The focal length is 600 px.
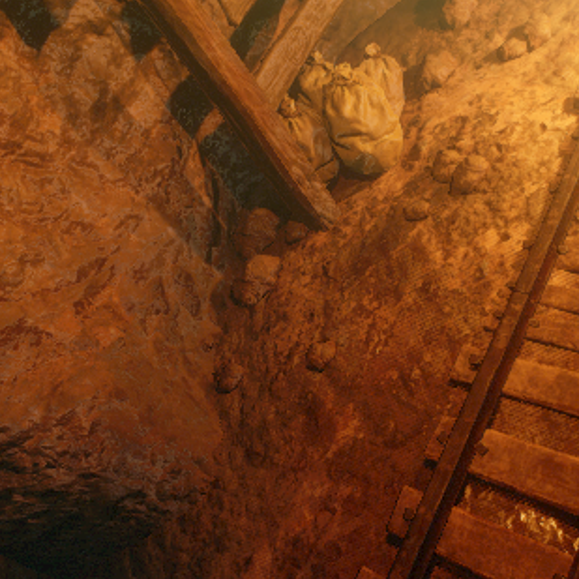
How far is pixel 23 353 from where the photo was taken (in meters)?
3.24

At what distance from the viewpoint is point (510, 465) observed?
2.67 meters

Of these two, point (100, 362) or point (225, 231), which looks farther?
point (225, 231)

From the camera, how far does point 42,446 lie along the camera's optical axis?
10.4 ft

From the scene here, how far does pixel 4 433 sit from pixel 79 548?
1.03 m

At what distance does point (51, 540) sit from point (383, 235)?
108 inches

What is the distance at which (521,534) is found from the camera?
249 centimetres

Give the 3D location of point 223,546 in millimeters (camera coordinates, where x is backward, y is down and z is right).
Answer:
(-3287, 1432, -351)

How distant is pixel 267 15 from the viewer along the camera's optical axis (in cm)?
454

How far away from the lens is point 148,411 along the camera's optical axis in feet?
11.7

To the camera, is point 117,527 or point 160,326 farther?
point 160,326

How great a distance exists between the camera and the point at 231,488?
350cm

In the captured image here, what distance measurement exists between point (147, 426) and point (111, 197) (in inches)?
54.8

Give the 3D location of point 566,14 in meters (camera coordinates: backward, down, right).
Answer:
(-4.45, -2.05, 2.09)

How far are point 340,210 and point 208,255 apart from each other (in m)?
1.00

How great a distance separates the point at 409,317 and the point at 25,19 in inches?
101

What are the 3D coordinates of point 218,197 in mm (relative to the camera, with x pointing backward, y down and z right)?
(-4648, -672, -511)

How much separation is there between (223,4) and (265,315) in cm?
192

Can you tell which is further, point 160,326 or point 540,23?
point 540,23

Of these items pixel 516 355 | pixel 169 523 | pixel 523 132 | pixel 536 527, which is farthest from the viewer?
pixel 523 132

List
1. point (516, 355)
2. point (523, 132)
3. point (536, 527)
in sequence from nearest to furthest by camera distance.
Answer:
point (536, 527), point (516, 355), point (523, 132)

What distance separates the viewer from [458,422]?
282cm

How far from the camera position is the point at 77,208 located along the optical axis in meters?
3.63
